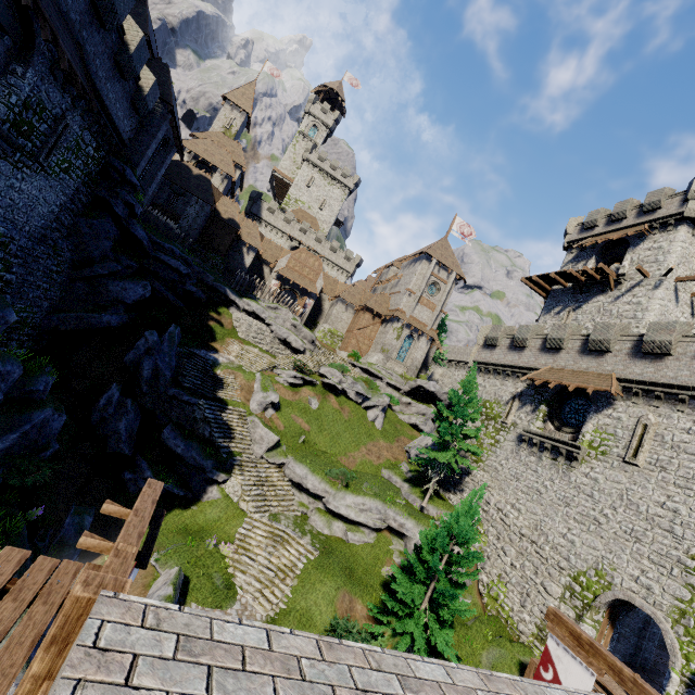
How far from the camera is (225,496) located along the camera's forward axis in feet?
64.8

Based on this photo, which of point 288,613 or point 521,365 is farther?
point 521,365

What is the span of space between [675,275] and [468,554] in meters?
26.8

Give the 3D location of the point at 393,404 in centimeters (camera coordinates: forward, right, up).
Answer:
(3781, 502, -620)

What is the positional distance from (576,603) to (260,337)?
99.0 feet

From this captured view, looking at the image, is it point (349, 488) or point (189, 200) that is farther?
point (189, 200)

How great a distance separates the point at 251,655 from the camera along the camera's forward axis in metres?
2.50

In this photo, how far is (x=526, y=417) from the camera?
2431 cm

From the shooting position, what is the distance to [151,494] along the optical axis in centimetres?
514

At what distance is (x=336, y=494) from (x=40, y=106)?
23.3 m

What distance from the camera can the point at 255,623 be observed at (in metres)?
2.80

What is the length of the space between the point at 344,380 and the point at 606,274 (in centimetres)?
2403

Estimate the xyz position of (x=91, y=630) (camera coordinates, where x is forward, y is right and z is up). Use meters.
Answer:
(2.14, -1.58, -1.74)

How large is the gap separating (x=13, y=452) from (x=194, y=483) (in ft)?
27.6

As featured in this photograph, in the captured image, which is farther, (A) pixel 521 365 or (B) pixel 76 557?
(A) pixel 521 365

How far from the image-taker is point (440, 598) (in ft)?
47.2

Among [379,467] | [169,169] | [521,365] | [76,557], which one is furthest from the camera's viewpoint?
[169,169]

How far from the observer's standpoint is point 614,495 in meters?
17.7

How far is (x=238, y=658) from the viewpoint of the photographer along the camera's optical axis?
2.42 meters

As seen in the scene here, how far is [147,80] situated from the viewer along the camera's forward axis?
1867 centimetres

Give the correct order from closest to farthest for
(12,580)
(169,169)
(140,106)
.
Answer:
1. (12,580)
2. (140,106)
3. (169,169)

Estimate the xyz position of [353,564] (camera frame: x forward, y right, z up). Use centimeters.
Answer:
(1847, 32, -1151)

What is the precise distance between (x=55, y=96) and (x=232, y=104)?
130 feet
